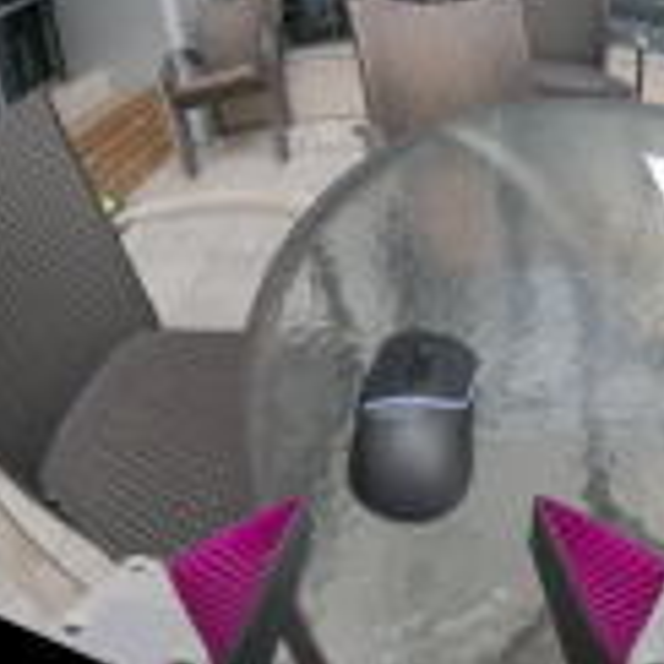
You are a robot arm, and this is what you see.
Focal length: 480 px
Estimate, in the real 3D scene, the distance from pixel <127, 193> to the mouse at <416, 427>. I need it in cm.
Around 282.5cm, point to point.
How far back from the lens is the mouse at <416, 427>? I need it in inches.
I'd estimate 8.8in.
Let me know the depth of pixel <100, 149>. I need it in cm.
Depth: 231.2cm.
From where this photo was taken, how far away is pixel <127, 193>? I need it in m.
2.586m.
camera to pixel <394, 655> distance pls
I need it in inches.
About 7.0in from the camera.
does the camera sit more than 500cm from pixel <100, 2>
No
